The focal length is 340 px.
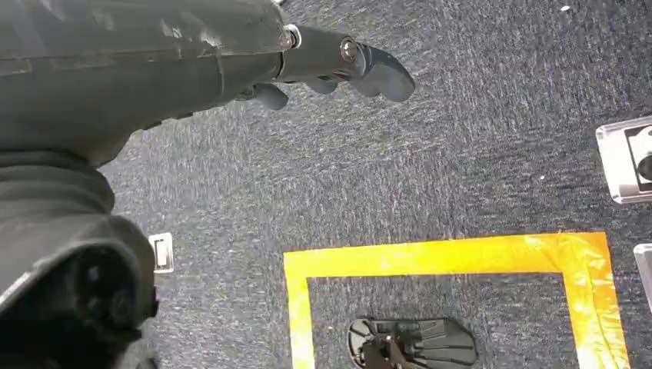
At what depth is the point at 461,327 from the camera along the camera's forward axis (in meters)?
0.54

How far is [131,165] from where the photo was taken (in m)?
1.13

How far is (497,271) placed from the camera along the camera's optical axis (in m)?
0.52

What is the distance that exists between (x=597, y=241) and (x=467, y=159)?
8.16 inches

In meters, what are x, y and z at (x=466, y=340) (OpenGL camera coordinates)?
(0.227, -0.248, -0.532)

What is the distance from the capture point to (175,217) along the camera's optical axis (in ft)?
3.23

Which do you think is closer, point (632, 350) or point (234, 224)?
point (632, 350)

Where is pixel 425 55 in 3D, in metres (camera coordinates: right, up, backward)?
(0.181, 0.236, -0.599)

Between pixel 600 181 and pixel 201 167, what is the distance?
2.838 ft

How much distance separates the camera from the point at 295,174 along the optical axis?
744mm

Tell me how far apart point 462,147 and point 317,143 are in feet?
0.96

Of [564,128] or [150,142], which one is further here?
[150,142]

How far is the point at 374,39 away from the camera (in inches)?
25.78

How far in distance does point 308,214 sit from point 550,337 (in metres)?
0.46

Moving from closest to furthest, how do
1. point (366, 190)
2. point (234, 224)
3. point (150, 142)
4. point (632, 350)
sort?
point (632, 350), point (366, 190), point (234, 224), point (150, 142)

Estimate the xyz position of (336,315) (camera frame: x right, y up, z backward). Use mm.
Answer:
(23, -263, -679)

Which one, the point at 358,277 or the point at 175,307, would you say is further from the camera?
the point at 175,307

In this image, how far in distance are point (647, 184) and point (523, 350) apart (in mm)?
285

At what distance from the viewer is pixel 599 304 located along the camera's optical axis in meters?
0.45

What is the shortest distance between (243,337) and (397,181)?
54.8 cm

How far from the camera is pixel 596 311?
0.45 meters

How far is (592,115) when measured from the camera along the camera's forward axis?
1.532 feet

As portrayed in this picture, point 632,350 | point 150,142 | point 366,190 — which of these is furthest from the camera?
point 150,142
